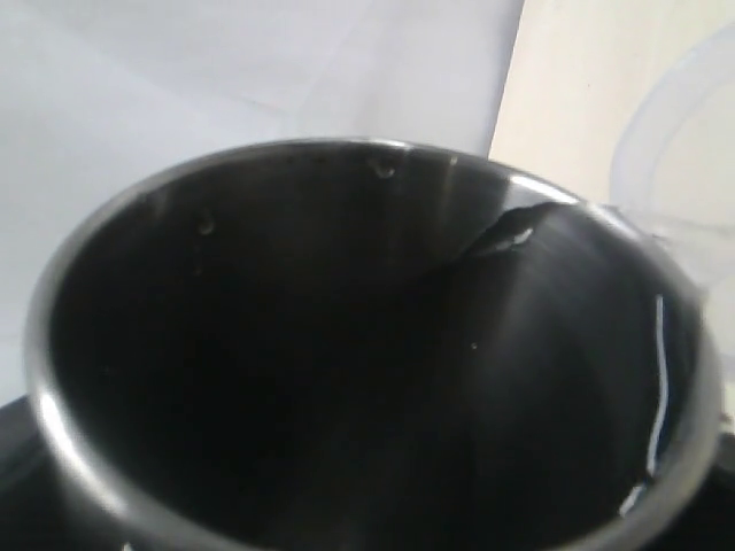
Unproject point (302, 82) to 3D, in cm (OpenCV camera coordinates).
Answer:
(-4.9, -13.2, 44.6)

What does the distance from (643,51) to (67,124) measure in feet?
1.263

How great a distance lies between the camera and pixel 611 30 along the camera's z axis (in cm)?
43.8

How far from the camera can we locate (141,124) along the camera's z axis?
37.7 cm

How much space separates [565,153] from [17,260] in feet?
1.210

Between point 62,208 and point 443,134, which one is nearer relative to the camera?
point 62,208

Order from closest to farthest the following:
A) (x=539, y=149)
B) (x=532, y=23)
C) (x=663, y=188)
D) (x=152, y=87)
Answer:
1. (x=663, y=188)
2. (x=152, y=87)
3. (x=539, y=149)
4. (x=532, y=23)

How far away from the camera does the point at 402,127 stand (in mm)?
486

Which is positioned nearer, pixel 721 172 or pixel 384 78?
pixel 721 172

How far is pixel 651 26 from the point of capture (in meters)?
0.399

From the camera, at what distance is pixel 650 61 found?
1.264 feet

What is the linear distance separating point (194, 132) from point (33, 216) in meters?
0.114

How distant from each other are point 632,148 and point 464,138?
17.8 centimetres

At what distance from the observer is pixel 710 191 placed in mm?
303

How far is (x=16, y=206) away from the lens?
0.331 meters

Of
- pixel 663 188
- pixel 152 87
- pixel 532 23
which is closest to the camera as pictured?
pixel 663 188

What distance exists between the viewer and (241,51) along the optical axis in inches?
16.72

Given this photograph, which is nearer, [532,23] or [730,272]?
[730,272]

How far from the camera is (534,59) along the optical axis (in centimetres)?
52.1

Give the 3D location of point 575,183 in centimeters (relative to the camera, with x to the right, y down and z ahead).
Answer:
(14.7, -4.7, 39.8)

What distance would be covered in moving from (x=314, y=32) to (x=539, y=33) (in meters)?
0.217

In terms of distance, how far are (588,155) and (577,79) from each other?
8.5 cm

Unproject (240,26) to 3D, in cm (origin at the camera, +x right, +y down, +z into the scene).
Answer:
(-9.4, -16.8, 42.8)
